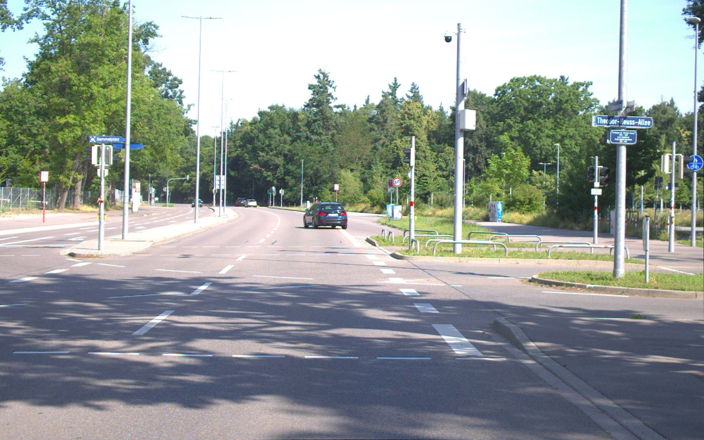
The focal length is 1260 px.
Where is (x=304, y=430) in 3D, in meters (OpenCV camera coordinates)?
(-0.30, 1.40, 8.24)

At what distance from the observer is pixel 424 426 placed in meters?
8.45

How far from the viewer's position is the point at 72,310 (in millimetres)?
16839

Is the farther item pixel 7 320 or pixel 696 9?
pixel 696 9

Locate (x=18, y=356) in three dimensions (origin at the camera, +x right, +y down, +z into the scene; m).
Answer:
(-3.12, 1.32, 11.85)

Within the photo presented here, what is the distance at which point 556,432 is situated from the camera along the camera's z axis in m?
8.30

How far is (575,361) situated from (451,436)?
13.3ft

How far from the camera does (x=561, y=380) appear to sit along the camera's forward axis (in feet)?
35.3

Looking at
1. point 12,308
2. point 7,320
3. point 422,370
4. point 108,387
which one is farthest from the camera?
point 12,308

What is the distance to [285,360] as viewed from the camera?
11885mm

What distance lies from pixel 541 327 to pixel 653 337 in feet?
4.14

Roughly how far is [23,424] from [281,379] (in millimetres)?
2704

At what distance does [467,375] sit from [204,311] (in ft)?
21.0

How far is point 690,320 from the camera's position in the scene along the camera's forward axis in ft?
55.9

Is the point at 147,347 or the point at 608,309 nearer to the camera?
the point at 147,347

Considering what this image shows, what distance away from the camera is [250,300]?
1858 cm

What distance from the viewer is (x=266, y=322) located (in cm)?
1531

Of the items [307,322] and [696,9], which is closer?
[307,322]

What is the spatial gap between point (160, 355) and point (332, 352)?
1740 mm

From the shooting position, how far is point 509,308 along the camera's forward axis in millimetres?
17992

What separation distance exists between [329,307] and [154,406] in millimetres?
8667

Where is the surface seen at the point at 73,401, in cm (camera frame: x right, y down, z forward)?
(-205, 137, 932)

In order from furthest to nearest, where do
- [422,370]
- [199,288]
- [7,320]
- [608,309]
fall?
[199,288] > [608,309] > [7,320] > [422,370]
